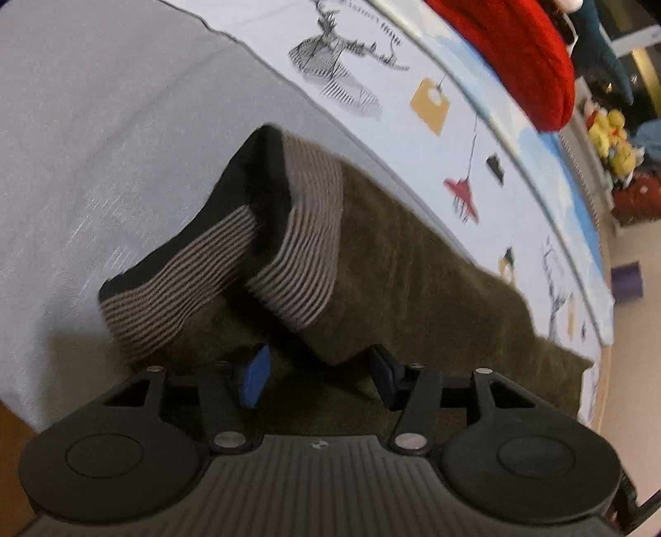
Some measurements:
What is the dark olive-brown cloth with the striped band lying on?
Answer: A bed with grey and white bedding
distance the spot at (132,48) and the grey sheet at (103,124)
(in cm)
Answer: 8.8 cm
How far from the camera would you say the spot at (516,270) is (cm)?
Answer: 41.7 cm
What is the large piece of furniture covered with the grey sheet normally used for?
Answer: Sleeping or resting
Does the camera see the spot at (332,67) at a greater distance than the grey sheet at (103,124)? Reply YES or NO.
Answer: YES
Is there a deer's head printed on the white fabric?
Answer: Yes, a deer's head with antlers is printed on it.
